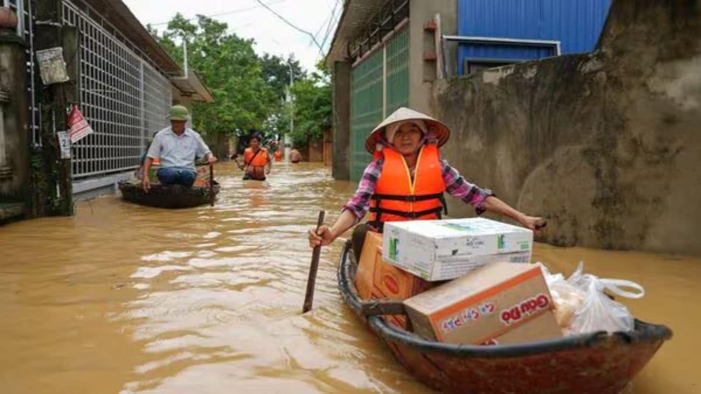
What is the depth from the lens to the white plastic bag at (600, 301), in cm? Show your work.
Opposite edges: (570, 284), (640, 285)
Real size across the line of sight: about 28.6 cm
Apparent size = sqrt((640 - 570)^2 + (285 - 284)^2) = 70 px
Focal length: about 630 px
Depth = focal length * real size / apparent size = 630 * 28.6 / 70 = 257.4 cm
